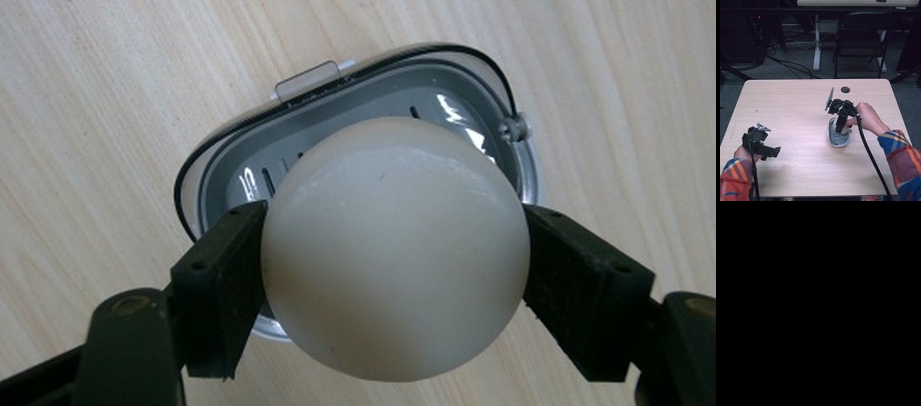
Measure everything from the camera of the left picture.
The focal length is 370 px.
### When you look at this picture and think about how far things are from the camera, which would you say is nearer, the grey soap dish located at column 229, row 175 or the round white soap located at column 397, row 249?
The round white soap.

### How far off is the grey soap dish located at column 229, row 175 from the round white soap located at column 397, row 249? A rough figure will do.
Around 10 centimeters.

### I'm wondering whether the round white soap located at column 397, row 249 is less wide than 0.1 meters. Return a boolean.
True

